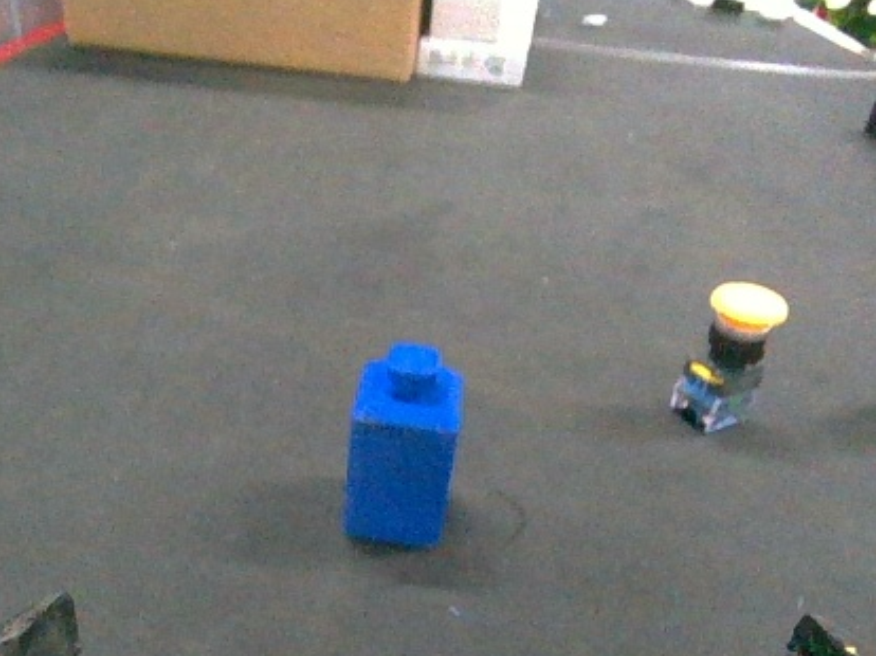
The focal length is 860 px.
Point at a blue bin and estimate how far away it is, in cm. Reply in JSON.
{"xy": [409, 401], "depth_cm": 37.0}
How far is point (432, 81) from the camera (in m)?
1.10
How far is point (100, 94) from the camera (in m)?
0.97
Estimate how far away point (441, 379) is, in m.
0.38
